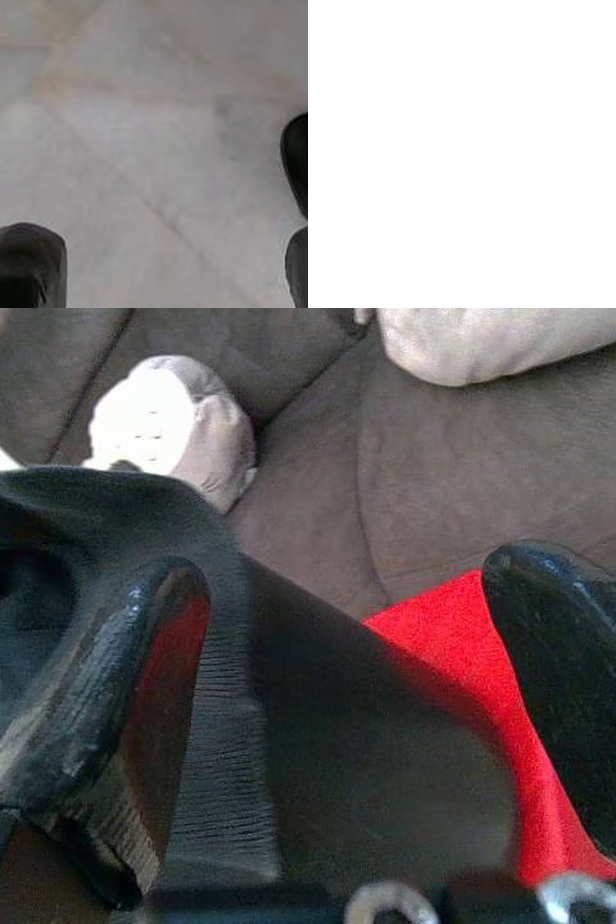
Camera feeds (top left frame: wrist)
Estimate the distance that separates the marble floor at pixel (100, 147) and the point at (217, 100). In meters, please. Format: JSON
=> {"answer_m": 0.128}
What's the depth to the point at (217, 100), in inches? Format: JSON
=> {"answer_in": 24.8}
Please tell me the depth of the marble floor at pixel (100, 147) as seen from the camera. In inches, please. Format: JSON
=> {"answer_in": 25.4}
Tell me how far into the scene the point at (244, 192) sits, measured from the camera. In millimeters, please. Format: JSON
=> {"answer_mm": 630}
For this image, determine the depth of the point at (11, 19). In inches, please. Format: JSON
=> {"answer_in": 25.6}
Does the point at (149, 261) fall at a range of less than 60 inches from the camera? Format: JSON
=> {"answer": true}
